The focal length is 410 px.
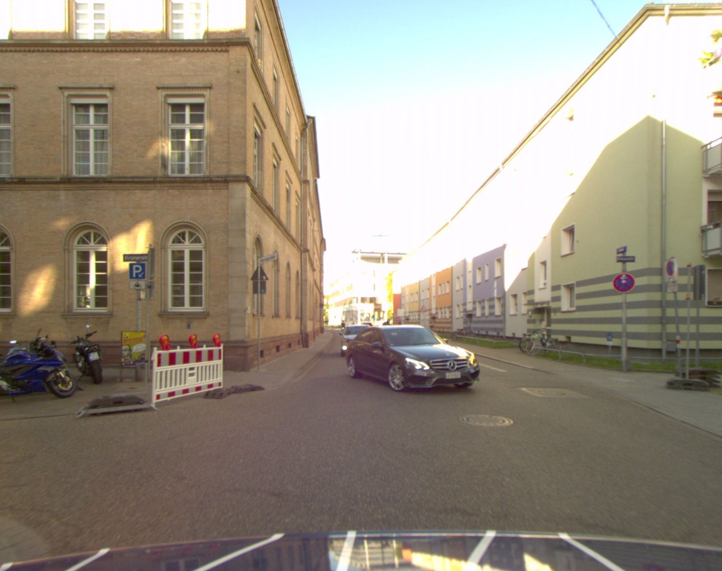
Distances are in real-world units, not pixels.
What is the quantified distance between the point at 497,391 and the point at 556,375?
4.70m

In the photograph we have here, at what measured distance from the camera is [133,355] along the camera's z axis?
9.89m

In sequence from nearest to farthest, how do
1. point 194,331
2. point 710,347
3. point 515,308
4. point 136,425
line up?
point 136,425 < point 194,331 < point 710,347 < point 515,308

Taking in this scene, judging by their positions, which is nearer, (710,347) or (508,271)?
(710,347)

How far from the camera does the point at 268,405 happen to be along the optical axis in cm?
822

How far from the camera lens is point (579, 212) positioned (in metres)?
19.4

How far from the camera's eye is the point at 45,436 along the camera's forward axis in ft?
19.4

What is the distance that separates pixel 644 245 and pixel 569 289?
5.87 metres

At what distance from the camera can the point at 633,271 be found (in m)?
15.4

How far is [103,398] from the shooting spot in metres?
8.63

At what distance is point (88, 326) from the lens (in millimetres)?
12486

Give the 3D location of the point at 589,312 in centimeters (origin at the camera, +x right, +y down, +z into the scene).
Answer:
(994, 126, 1819)

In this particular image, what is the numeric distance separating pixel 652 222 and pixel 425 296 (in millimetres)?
42244

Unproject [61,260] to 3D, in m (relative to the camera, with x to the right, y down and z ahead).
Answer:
(-9.24, -0.73, 12.62)

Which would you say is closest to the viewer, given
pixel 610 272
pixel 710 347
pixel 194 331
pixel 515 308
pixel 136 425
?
pixel 136 425

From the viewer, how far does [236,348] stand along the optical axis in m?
12.3

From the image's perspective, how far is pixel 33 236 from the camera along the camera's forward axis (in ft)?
41.6

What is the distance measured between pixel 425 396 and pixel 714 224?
45.1 ft

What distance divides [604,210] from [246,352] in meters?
15.2

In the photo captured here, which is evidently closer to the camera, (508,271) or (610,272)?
(610,272)

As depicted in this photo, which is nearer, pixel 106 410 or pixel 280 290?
pixel 106 410

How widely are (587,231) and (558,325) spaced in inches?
193

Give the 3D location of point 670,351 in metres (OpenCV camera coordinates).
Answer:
(10.65, 2.34, 14.28)
